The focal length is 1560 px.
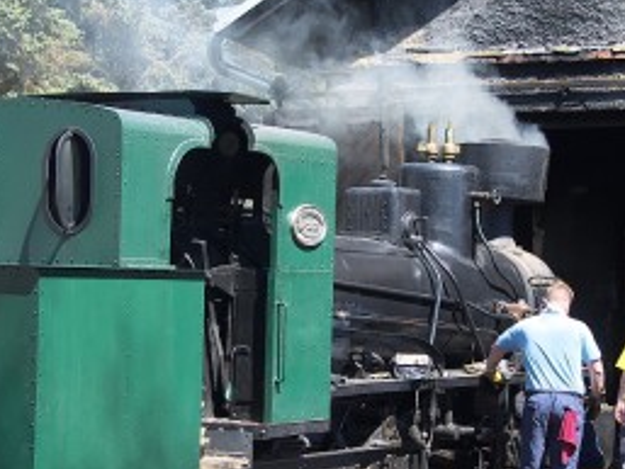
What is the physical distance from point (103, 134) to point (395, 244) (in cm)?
318

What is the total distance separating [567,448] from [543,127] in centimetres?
427

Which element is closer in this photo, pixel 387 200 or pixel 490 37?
pixel 387 200

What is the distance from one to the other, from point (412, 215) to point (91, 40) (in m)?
17.2

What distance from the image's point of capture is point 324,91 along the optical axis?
1313 cm

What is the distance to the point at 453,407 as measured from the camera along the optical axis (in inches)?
404

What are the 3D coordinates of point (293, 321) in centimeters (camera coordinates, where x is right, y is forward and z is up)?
(-10, 800, -45)

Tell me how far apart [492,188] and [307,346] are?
3209 millimetres

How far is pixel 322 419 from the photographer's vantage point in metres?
8.25

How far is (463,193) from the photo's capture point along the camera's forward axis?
10.5 m

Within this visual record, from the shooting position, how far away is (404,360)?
31.3 ft

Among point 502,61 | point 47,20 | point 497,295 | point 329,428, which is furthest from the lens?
point 47,20

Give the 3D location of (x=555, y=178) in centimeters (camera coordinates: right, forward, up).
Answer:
(222, 1423, 51)

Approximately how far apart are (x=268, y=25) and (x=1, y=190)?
695 cm

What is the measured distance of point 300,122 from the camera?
42.6ft

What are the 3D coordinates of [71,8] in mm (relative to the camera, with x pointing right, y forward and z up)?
(-4102, 26386, 3853)

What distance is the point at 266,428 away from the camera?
784cm

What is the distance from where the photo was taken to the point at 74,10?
2640 cm

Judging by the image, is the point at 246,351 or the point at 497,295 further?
the point at 497,295

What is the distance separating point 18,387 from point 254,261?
182cm

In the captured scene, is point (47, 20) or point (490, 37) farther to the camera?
point (47, 20)

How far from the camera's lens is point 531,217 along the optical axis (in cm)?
1322

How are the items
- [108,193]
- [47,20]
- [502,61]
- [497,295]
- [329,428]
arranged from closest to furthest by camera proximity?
[108,193], [329,428], [497,295], [502,61], [47,20]
